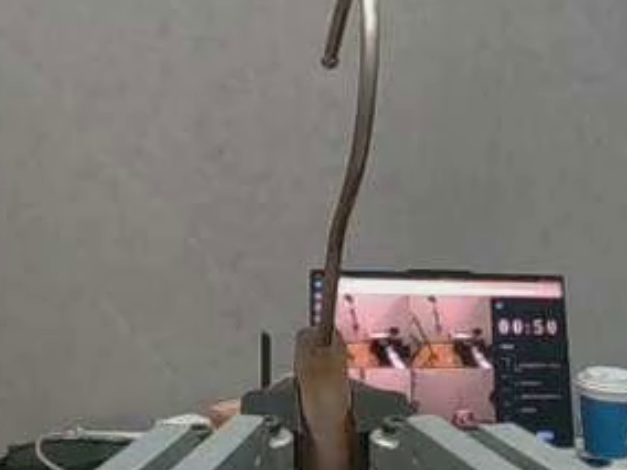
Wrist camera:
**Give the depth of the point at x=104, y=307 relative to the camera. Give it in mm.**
1040 millimeters

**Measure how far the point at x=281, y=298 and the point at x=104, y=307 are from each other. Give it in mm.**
243 millimeters

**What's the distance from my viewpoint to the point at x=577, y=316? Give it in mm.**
1108 millimeters

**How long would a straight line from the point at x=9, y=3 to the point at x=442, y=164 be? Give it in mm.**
636 millimeters

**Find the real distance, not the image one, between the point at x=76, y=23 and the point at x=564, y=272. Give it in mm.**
767 millimeters

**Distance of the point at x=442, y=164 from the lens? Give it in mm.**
1074 millimeters

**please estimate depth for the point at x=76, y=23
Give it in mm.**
1014 millimeters

